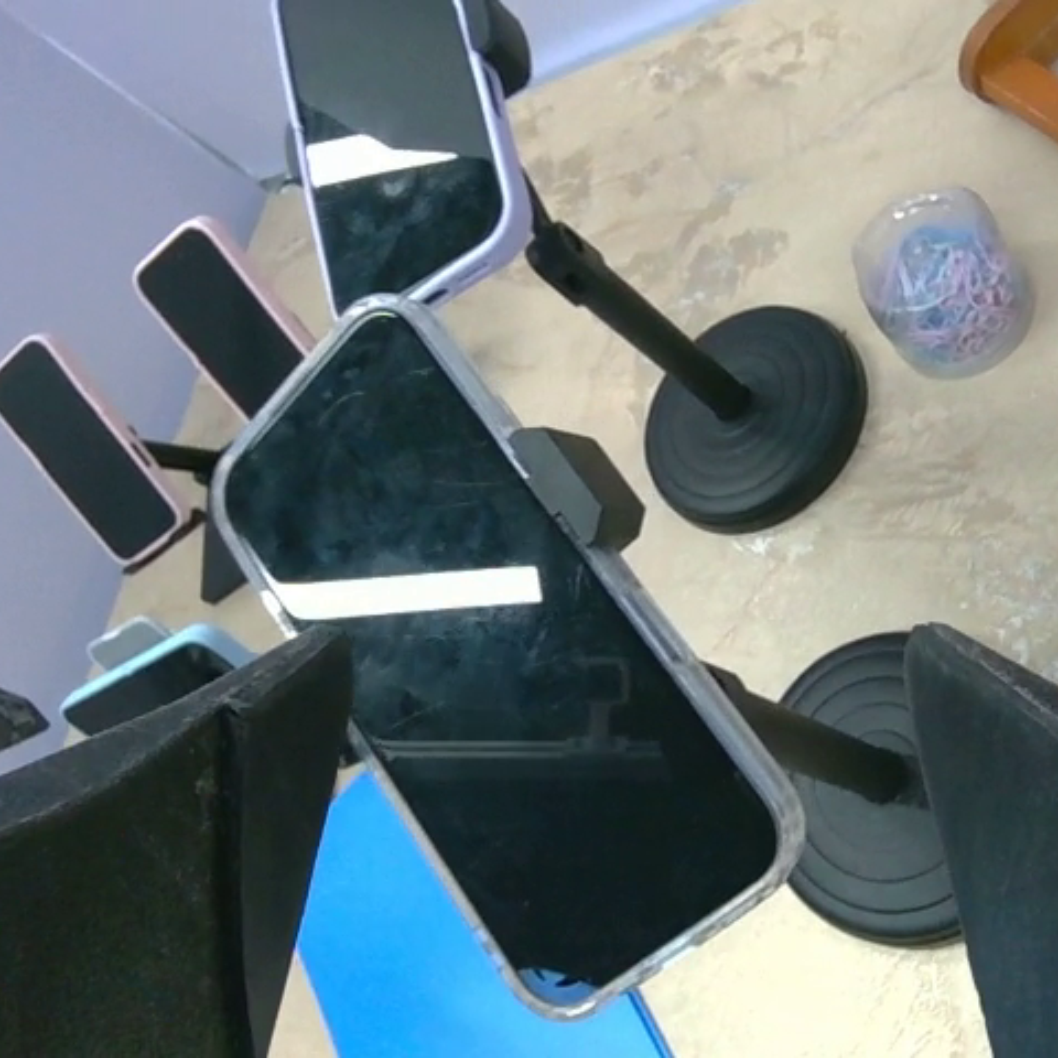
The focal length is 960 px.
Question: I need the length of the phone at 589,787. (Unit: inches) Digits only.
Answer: 5.9

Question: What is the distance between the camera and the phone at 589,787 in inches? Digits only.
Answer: 7.7

